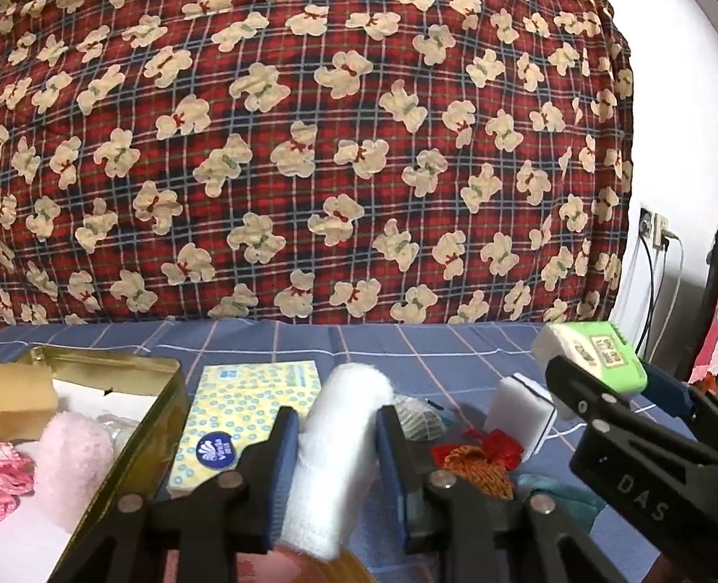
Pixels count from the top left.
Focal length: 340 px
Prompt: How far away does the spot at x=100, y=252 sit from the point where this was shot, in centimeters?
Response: 37.2 centimeters

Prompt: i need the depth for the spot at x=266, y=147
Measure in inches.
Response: 15.5 inches

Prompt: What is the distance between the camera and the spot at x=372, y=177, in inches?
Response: 17.5 inches

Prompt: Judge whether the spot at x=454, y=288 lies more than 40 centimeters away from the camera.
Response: yep

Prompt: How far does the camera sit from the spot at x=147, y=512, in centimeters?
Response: 5.4 centimeters

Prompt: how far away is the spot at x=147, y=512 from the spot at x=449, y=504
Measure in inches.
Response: 2.8 inches

